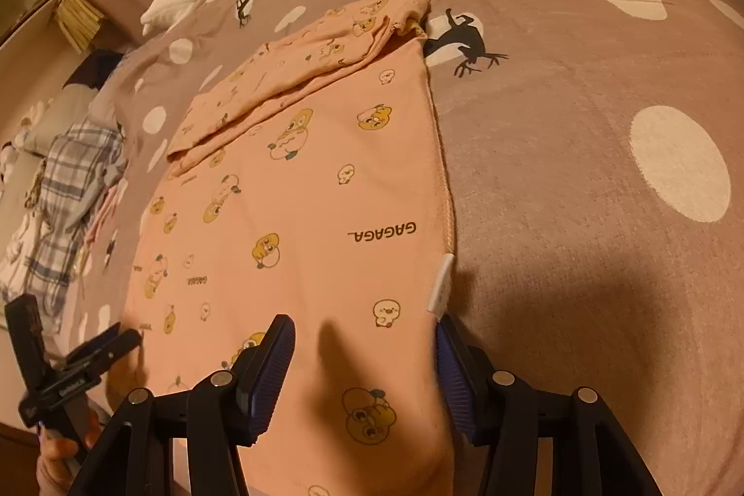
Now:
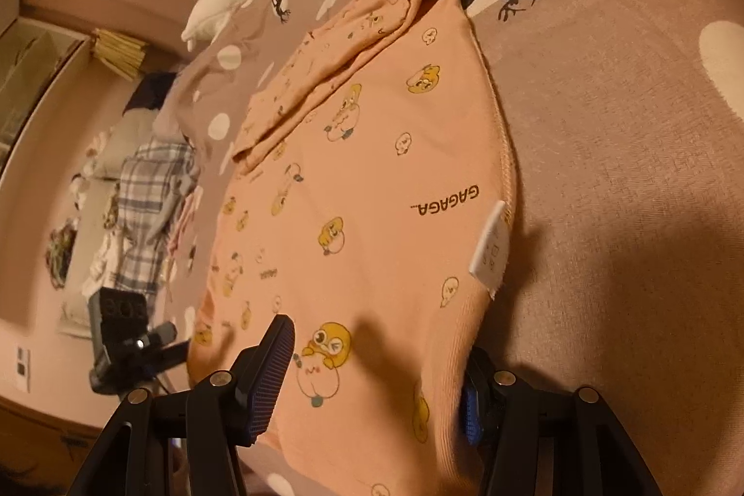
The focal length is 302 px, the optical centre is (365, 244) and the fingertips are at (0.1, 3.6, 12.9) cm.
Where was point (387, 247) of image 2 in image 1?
[322, 267]
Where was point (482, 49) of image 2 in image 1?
[434, 99]
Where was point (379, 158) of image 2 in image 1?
[321, 184]
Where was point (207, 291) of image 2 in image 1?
[127, 290]
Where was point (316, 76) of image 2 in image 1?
[267, 92]
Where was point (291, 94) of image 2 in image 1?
[239, 104]
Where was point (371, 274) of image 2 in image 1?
[305, 291]
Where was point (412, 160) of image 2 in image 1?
[353, 191]
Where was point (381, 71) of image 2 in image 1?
[333, 100]
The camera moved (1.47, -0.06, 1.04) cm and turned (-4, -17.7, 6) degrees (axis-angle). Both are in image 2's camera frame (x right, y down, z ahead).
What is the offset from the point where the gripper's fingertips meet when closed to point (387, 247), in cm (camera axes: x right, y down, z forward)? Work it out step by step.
Same point in image 1: (322, 267)
Lens distortion: small
Without the rotation = (322, 267) rotated by (4, 17.7, -6) degrees = (417, 245)
Parallax in x = 417 − 387 = 30 px
Pixels from centre = 417 − 365 = 52 px
Depth = (focal length × move right − pixels from centre × move ahead) ÷ parallax = (302 × 1.47 − 52 × 1.04) ÷ 30 = (443.94 − 54.08) ÷ 30 = 389.86 ÷ 30 = 13.0 cm
Right of the camera = (x − centre x) × depth ÷ focal length = (387 − 365) × 13.0 ÷ 302 = 0.9 cm
Down from the camera = (y − centre y) × depth ÷ focal length = (247 − 244) × 13.0 ÷ 302 = 0.1 cm
Offset = (right, down, depth) − fingertips = (0.9, 0.1, 13.0) − (0.1, 3.6, 12.9) = (0.8, -3.5, 0.1) cm
Between the fingers? no
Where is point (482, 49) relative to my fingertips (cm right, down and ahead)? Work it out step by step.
Same point in image 1: (434, 99)
Lens distortion: too large to triangulate
Depth by eye ≈ 11.4 cm
Right of the camera ≈ 5.6 cm
Down from the camera ≈ -9.3 cm
Offset = (right, down, depth) − fingertips = (5.6, -9.3, 11.4) − (0.1, 3.6, 12.9) = (5.5, -12.9, -1.5) cm
Between the fingers? no
